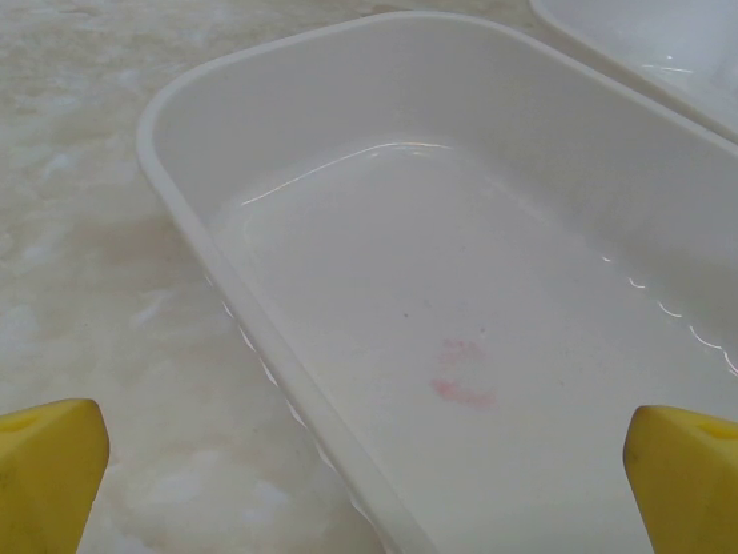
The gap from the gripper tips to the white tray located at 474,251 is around 5.3 in.
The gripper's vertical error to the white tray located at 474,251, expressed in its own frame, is 1.1 in down.
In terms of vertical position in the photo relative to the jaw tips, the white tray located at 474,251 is further up.
